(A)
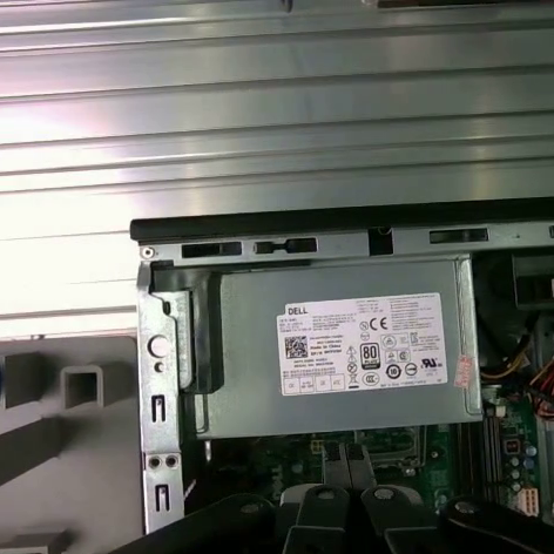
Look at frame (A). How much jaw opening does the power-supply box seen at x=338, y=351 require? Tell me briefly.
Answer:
Around 76 mm across.
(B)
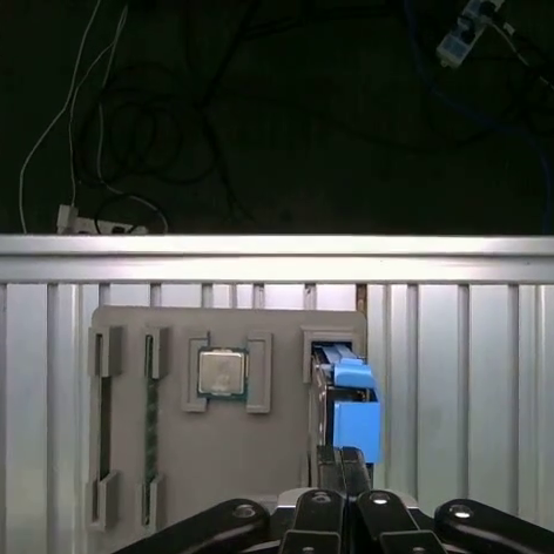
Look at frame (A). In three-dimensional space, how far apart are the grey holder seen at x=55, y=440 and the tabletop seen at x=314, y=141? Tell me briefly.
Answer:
The distance is about 315 mm.
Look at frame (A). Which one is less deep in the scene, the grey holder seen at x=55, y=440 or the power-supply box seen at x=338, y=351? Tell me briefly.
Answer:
The power-supply box sits closer.
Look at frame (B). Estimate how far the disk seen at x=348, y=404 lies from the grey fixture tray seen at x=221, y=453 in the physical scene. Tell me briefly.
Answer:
Roughly 187 mm.
